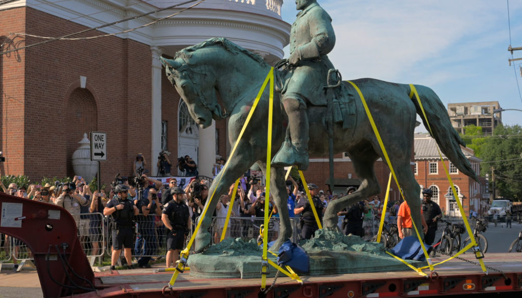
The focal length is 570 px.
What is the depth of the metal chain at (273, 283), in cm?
576.2
